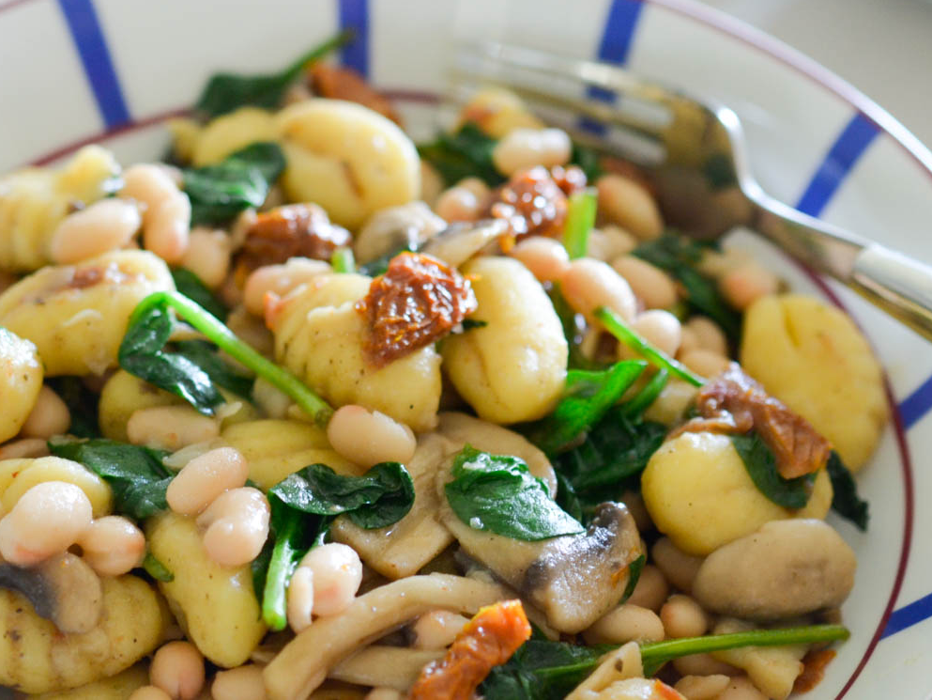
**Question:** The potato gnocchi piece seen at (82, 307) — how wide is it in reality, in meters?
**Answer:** The real width of the potato gnocchi piece seen at (82, 307) is roughly 0.020 meters.

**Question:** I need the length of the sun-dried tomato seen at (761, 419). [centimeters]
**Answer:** Measured along its longest side, the sun-dried tomato seen at (761, 419) is about 2.7 centimeters.

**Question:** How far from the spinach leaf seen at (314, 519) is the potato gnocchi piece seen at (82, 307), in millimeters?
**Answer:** The actual distance between the potato gnocchi piece seen at (82, 307) and the spinach leaf seen at (314, 519) is close to 60 millimeters.

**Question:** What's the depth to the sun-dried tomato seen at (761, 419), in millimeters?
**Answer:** The depth of the sun-dried tomato seen at (761, 419) is 343 millimeters.

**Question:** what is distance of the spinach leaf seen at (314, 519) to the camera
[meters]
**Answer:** From the viewpoint of this photo, the spinach leaf seen at (314, 519) is 0.324 meters away.

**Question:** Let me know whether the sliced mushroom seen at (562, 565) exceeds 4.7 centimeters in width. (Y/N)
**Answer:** N

